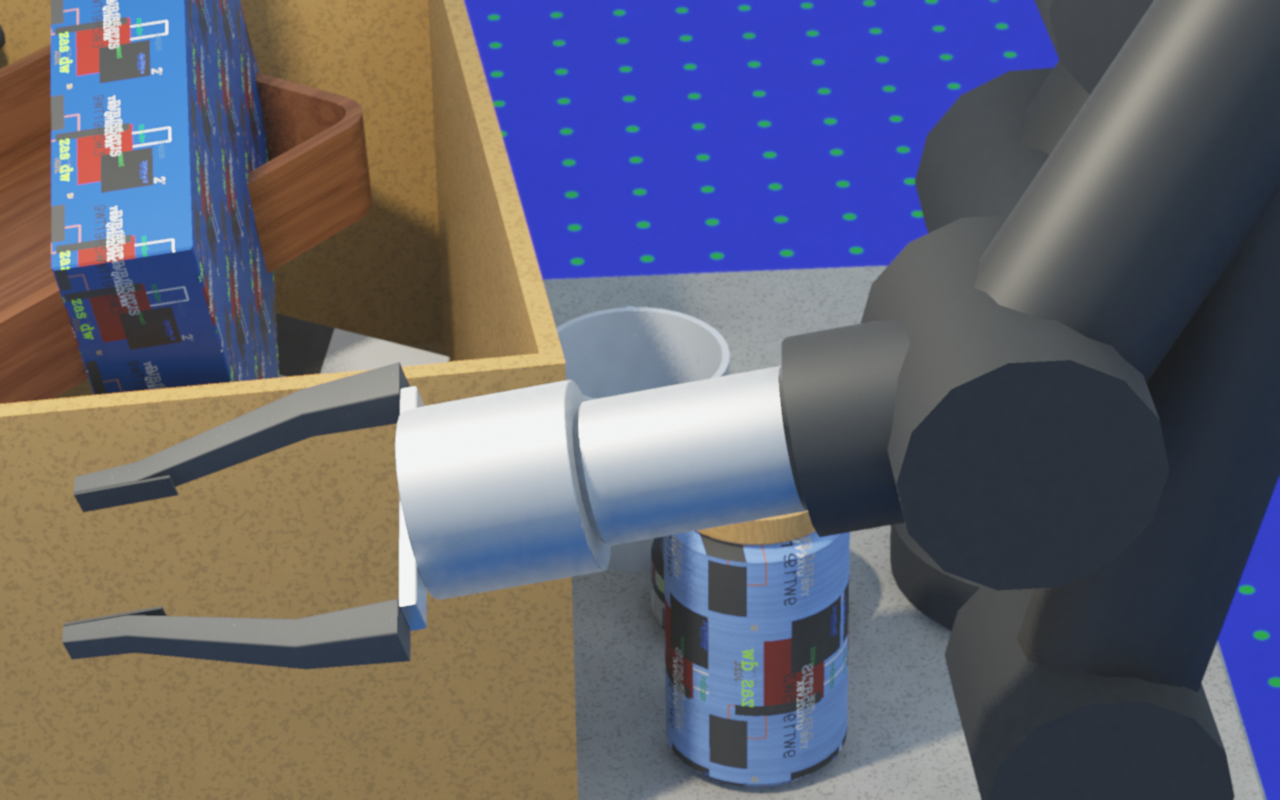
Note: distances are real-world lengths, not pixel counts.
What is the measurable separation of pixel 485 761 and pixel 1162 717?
12.65 inches

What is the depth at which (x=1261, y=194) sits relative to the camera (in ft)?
4.34

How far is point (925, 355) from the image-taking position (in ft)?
4.37

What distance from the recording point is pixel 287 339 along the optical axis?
1.83m

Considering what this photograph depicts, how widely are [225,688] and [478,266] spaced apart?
25.7 cm

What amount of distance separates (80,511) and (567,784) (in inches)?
9.29

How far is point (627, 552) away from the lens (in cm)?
181.8

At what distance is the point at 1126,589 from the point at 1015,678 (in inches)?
2.34

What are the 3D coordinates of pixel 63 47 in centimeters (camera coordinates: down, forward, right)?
(-13.5, 157.4, -22.0)

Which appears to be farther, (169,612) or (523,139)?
(523,139)

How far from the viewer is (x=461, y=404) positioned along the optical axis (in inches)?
54.47

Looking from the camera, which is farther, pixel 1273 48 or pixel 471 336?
pixel 471 336

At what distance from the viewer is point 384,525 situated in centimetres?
157.3

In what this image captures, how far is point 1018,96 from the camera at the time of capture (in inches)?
68.15

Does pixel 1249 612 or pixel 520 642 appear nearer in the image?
pixel 520 642

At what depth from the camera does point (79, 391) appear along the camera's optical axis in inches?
76.99

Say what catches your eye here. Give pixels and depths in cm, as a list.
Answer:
- jar [757, 649]: 164.3 cm

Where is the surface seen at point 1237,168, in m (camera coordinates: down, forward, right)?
(-0.074, 1.311, 0.190)
